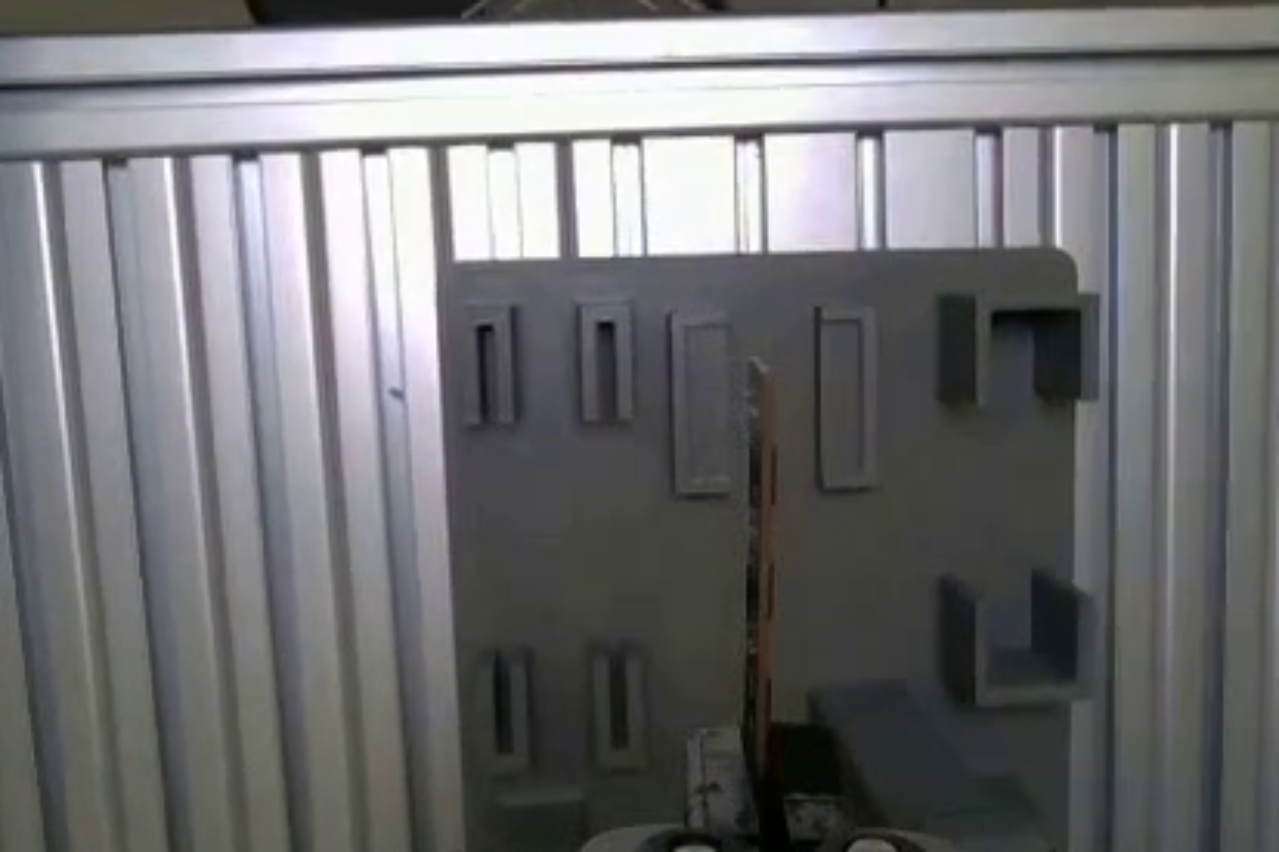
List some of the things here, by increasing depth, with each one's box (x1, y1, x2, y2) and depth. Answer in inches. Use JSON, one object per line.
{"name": "gray plastic block", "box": [938, 294, 1099, 409], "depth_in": 14.2}
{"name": "gray plastic block", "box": [477, 648, 533, 775], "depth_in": 15.0}
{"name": "gray plastic block", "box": [440, 251, 1090, 846], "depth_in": 15.3}
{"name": "gray plastic block", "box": [935, 570, 1093, 709], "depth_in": 15.9}

